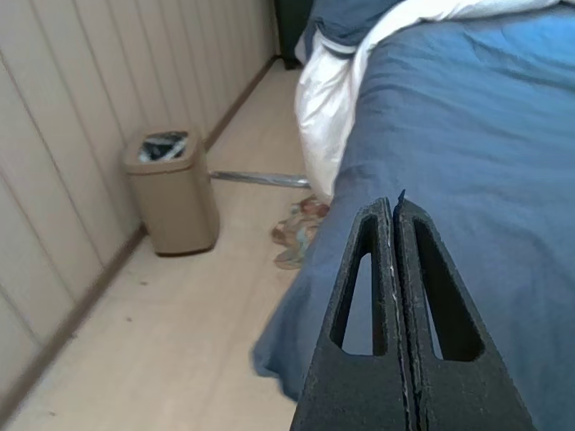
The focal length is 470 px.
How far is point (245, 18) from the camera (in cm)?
163.5
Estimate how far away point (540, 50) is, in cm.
71.2
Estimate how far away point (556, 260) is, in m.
0.372
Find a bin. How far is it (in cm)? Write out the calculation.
Position in the image: (170, 183)
Endpoints: (136, 199), (210, 183)
Size in the image = √((210 − 136)² + (199 − 183)²) = 76 px
Physical size ≈ 15.6 cm
Depth = focal length × physical size ÷ size in the image = 470 × 15.6 ÷ 76 = 96.5 cm
